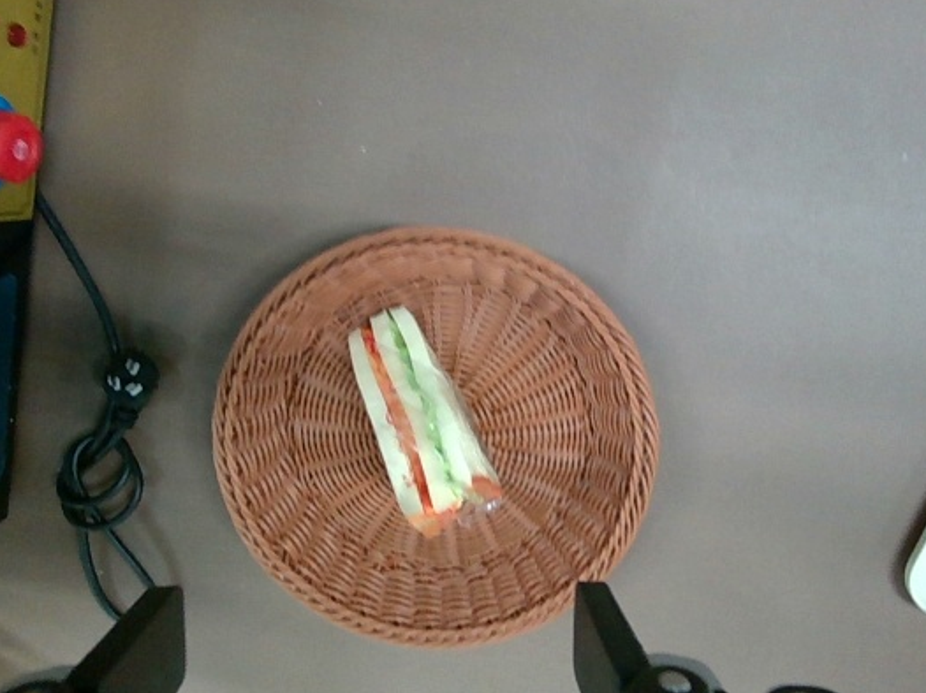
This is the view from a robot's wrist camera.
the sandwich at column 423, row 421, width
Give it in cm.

5.5 cm.

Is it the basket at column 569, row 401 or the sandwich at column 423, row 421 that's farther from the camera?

The basket.

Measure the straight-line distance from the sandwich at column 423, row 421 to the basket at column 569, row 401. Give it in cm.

12.3 cm.

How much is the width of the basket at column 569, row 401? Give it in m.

0.290 m.

